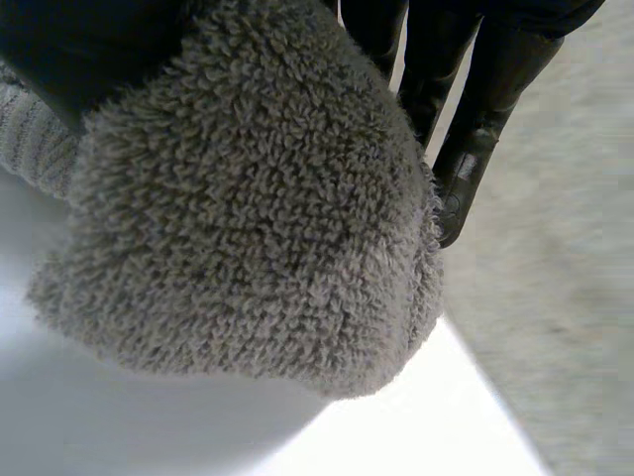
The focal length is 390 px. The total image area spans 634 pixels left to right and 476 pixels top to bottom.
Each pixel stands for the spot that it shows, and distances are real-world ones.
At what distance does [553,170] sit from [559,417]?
29.8 centimetres

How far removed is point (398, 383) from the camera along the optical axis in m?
0.322

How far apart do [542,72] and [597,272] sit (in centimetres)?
24.1

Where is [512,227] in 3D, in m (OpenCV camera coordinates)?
(0.247, -0.009, 0.482)

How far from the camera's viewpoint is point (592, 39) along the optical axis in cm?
43.3

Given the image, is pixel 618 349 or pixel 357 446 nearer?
pixel 357 446

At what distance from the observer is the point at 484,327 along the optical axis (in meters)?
0.503

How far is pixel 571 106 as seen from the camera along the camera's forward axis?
17.55 inches

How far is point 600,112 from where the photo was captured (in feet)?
1.418

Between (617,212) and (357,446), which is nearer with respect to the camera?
(357,446)

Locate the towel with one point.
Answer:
[247,209]

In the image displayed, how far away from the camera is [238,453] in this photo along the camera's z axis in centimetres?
17.9

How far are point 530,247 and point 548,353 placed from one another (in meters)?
0.130

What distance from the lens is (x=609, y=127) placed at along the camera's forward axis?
429mm

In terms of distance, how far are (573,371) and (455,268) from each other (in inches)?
6.99

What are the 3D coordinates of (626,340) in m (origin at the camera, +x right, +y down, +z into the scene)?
(0.349, 0.118, 0.431)

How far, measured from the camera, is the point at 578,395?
456 millimetres

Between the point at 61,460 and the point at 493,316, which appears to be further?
the point at 493,316
